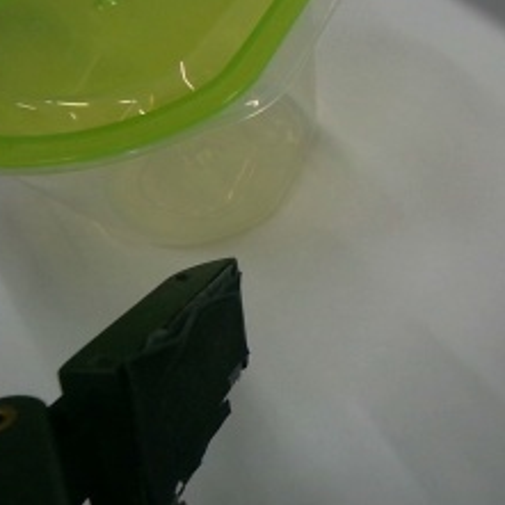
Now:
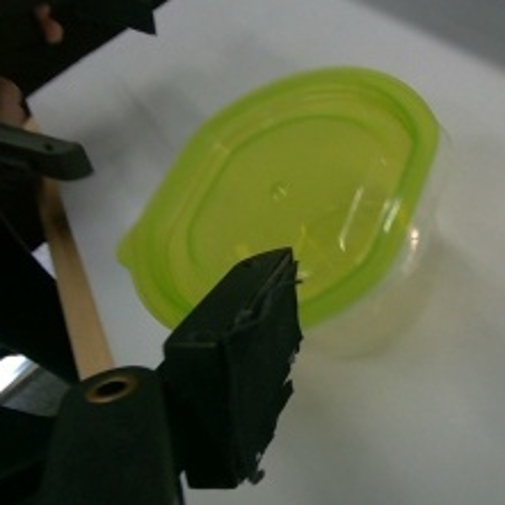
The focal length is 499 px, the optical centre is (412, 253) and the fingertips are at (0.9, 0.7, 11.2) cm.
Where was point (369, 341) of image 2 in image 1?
[213, 231]
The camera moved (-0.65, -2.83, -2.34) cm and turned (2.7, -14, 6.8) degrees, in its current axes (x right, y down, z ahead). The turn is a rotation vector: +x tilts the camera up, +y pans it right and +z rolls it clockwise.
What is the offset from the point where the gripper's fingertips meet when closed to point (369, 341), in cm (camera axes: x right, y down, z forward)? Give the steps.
In image 1: (213, 231)
Lens distortion: small
Without the rotation = (213, 231) rotated by (-2.7, 14, -6.8) degrees = (344, 270)
Disparity in y = 270 − 341 = -71 px
Pixels from centre = 270 − 253 = 17 px
Depth = (focal length × move down − pixels from centre × move ahead) / disparity = (499 × (-2.83) − 17 × (-2.34)) / (-71) = (-1412.17 − (-39.78)) / (-71) = -1372.39 / (-71) = 19.3 cm
Right of the camera = (x − centre x) × depth / focal length = (369 − 412) × 19.3 / 499 = -1.7 cm
Down from the camera = (y − centre y) × depth / focal length = (341 − 253) × 19.3 / 499 = 3.4 cm
From the fingertips = (right, down, depth) − fingertips = (-1.7, 3.4, 19.3) − (0.9, 0.7, 11.2) = (-2.6, 2.7, 8.1) cm
If I closed now, would that point be between the fingertips? no
